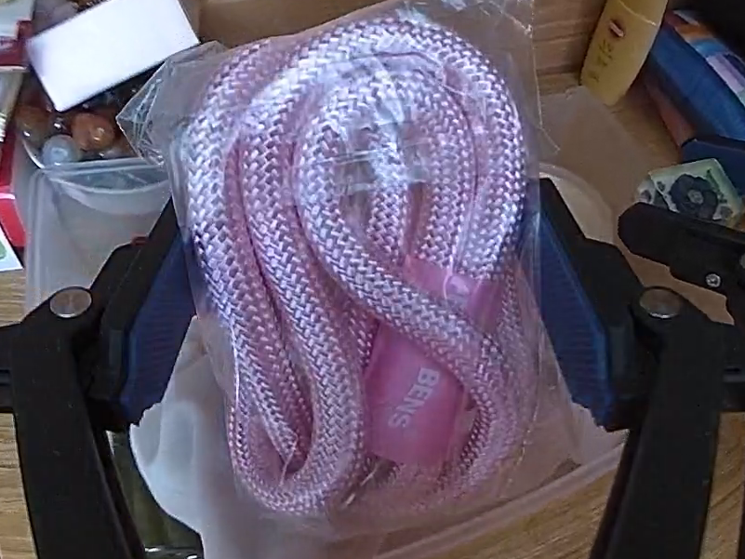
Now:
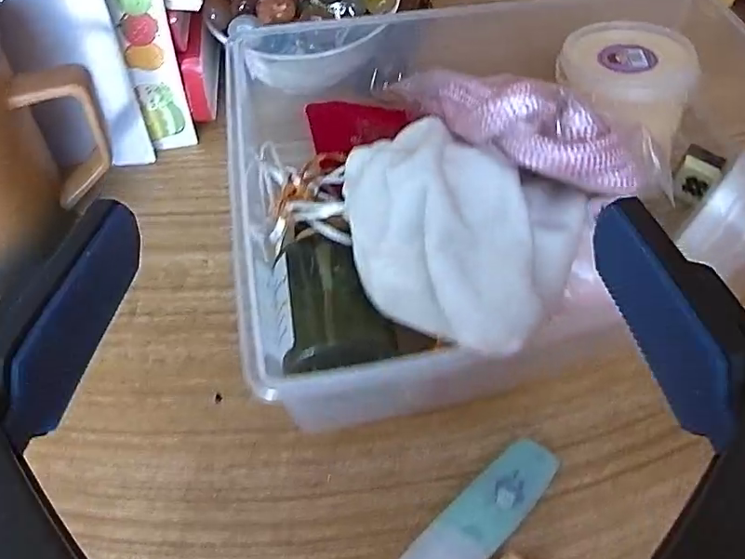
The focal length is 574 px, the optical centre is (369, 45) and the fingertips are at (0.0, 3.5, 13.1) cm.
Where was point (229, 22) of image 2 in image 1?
[44, 142]
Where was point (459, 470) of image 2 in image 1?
out of view
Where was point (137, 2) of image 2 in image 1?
out of view
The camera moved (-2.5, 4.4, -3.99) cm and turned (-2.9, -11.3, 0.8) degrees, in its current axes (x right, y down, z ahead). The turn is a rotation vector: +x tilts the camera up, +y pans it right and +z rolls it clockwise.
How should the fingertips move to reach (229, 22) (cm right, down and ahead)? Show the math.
In image 1: (44, 142)
Lens distortion: too large to triangulate
Depth by eye ~ 28.8 cm
Right of the camera ~ -7.2 cm
Down from the camera ~ -1.2 cm
Offset = (right, down, depth) - fingertips = (-7.2, -1.2, 28.8) - (0.0, 3.5, 13.1) = (-7.2, -4.7, 15.7) cm
Between the fingers? no
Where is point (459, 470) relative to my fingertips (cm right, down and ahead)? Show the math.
In image 1: out of view, so can't triangulate
Depth by eye ~ 16.9 cm
Right of the camera ~ 3.3 cm
Down from the camera ~ 15.8 cm
Offset = (right, down, depth) - fingertips = (3.3, 15.8, 16.9) - (0.0, 3.5, 13.1) = (3.3, 12.3, 3.8) cm
Between the fingers? no
